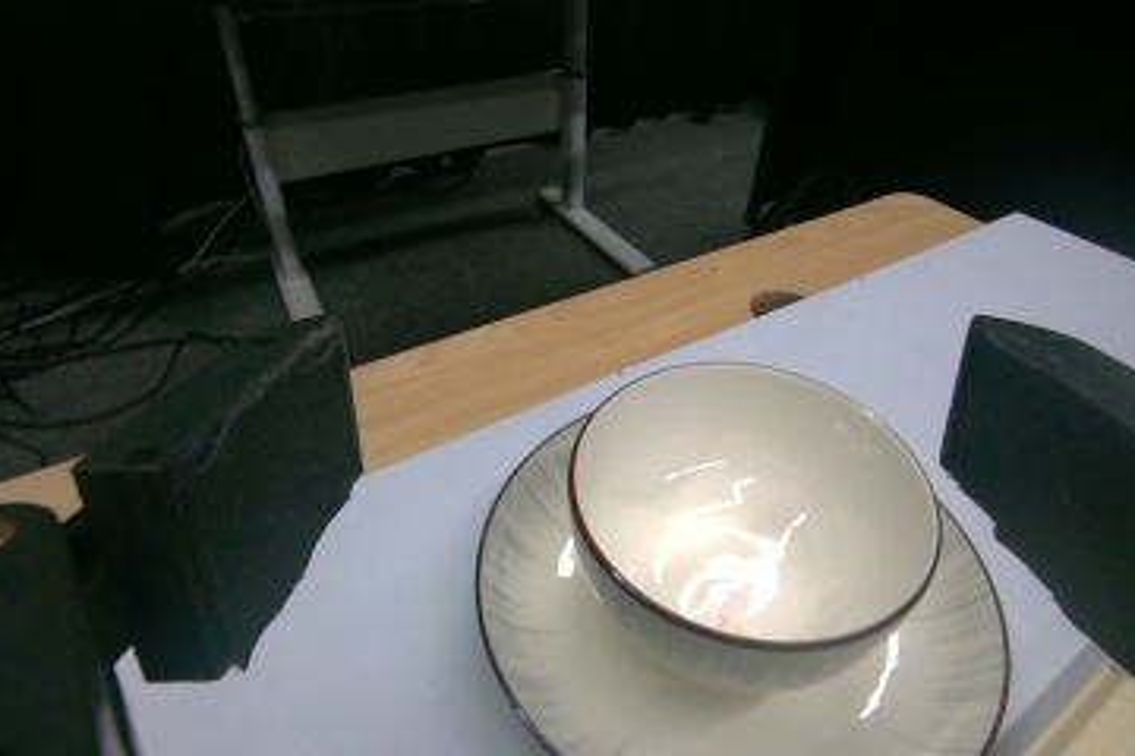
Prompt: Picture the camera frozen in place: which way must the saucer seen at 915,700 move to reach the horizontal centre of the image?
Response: left

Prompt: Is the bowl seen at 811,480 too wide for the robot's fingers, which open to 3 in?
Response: yes

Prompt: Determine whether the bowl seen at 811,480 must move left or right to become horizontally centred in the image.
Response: left

